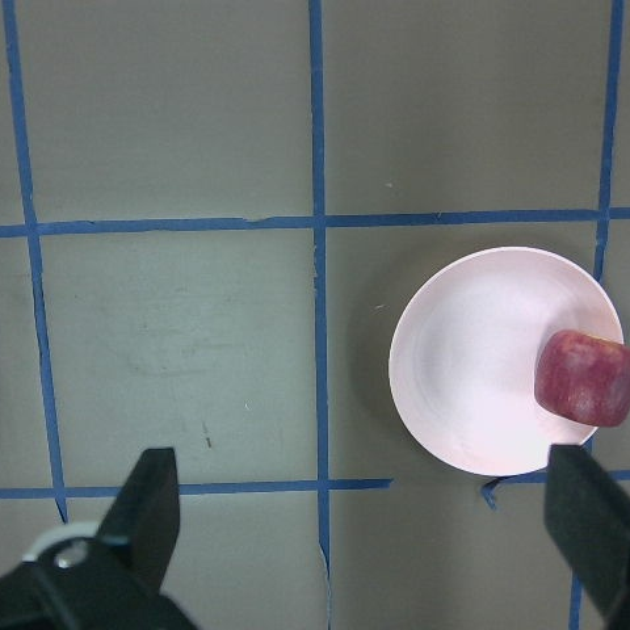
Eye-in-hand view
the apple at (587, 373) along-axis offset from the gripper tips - 30.6 cm.
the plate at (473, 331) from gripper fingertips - 39.3 cm.
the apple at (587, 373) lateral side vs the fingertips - Right.
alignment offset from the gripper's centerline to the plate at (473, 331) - Right by 11.5 cm, then down by 5.4 cm.
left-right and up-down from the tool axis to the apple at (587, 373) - Right by 18.8 cm, then down by 7.1 cm.
